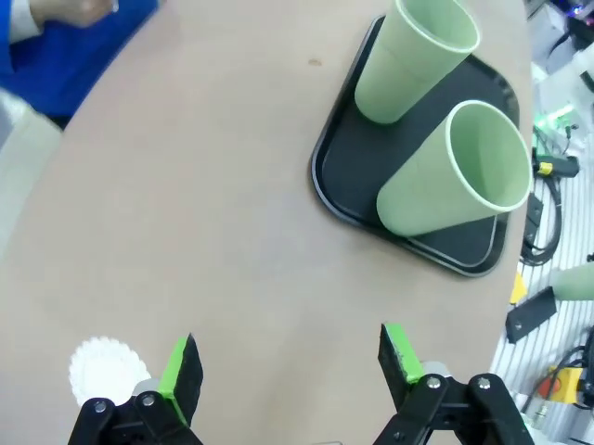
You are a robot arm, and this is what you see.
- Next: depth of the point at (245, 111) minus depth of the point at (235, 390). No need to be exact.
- 0.07 m
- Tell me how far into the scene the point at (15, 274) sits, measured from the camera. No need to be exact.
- 0.27 m
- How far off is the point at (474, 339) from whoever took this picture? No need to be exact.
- 0.34 m
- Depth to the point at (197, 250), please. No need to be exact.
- 0.32 m
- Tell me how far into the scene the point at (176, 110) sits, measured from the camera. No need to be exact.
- 0.34 m
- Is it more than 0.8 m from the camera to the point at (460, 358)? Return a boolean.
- false
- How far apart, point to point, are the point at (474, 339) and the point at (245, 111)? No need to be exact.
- 0.37 m
